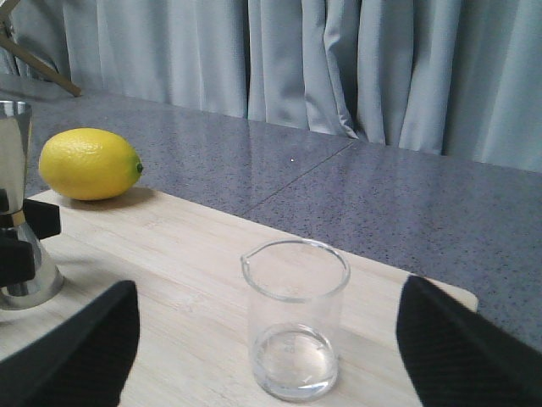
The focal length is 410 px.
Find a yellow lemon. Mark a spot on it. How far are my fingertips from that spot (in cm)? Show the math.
Where the fingertips would meet: pixel (276, 307), depth ≈ 11.7 cm
Yellow lemon: pixel (89, 164), depth ≈ 34.1 cm
Ahead = object depth - fingertip depth = 34.1 - 11.7 = 22.4 cm
Right of the fingertips ≈ -15.2 cm
Down from the fingertips ≈ -5.6 cm
Distance = √(ahead² + right² + down²) = √(22.4² + (-15.2)² + (-5.6)²) = 27.6 cm
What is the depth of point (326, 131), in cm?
64.9
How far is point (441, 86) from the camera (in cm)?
52.9
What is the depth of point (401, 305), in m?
0.121
